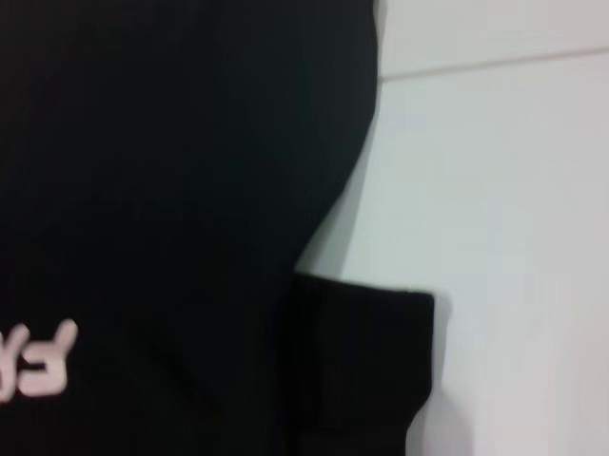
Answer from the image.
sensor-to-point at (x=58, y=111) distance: 465 mm
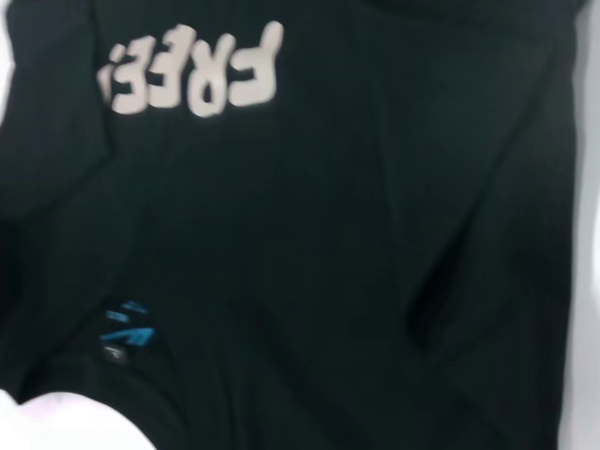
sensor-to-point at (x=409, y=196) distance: 240 mm
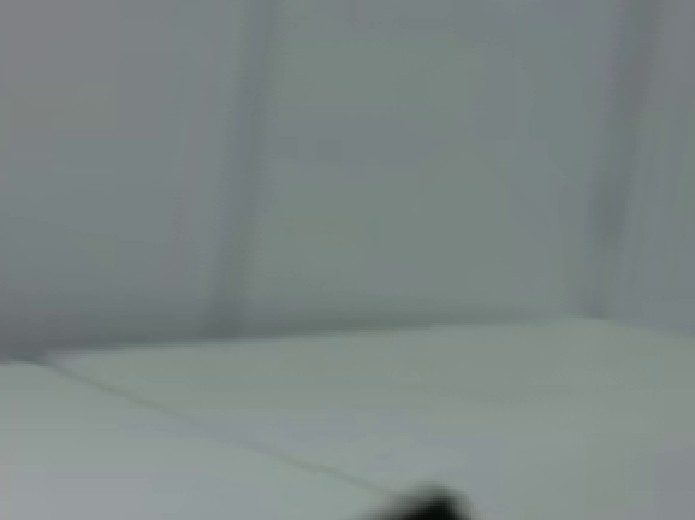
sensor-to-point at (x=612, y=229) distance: 1254 mm
